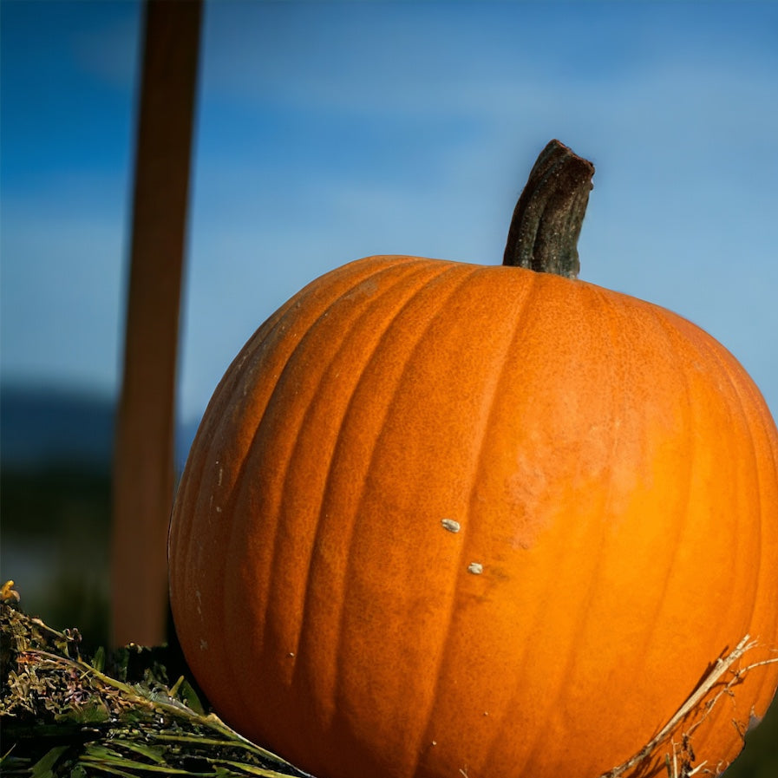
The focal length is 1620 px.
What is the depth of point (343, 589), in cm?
73.4
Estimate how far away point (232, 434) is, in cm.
78.4
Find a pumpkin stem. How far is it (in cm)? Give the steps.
Location: (550, 213)
Endpoints: (537, 271), (566, 147)
Apparent span = sqrt((566 - 537)^2 + (271 - 147)^2) = 127 px
Actual span ≈ 6.4 cm
Distance from the camera = focal length * actual span / apparent span = 1620 * 6.4 / 127 = 81.6 cm
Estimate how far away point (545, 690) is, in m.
0.734
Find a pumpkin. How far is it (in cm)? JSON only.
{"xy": [487, 532], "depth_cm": 72.0}
